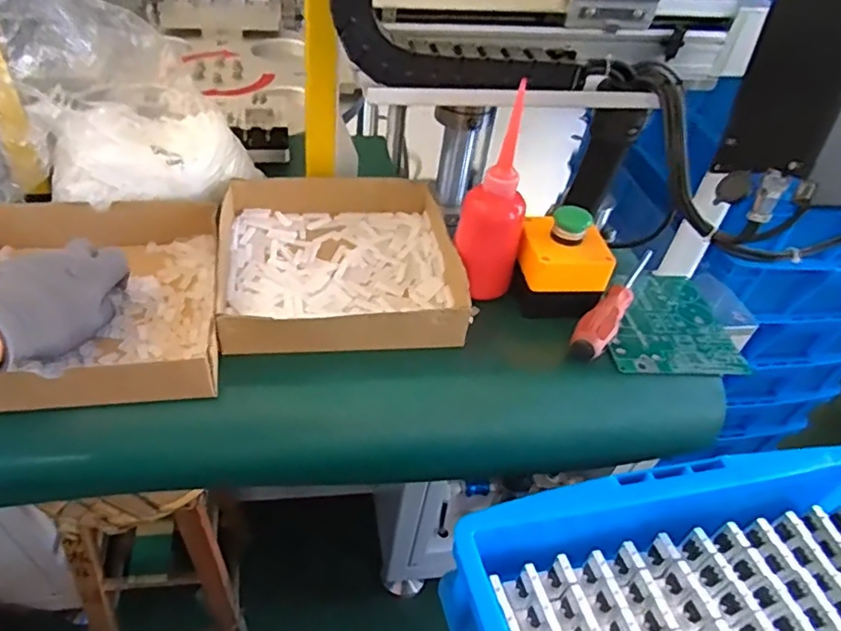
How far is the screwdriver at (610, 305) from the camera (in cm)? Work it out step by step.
Edges: (652, 251), (569, 355)
True span across the line of sight ≈ 12.8 cm
Span in the image = √((652 − 569)² + (355 − 251)²) = 133 px
Focal length ≈ 580 px
Distance = focal length × true span ÷ span in the image = 580 × 12.8 ÷ 133 = 55.8 cm
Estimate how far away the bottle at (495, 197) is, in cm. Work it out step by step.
Edges: (525, 79), (474, 301)
True span across the line of sight ≈ 20.1 cm
Span in the image = √((525 − 474)² + (301 − 79)²) = 228 px
Distance = focal length × true span ÷ span in the image = 580 × 20.1 ÷ 228 = 51.1 cm
